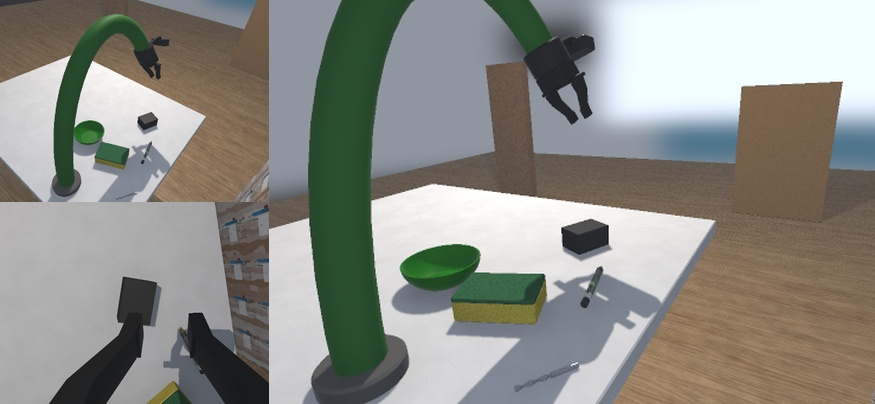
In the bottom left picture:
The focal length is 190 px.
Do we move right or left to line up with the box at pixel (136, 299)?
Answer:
left
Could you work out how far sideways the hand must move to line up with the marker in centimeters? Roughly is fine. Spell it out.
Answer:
right four centimetres
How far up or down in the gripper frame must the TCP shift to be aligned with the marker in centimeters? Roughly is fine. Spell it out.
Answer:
down nineteen centimetres
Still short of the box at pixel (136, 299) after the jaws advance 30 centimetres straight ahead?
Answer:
nope
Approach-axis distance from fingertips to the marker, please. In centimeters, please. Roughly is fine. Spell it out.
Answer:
nineteen centimetres
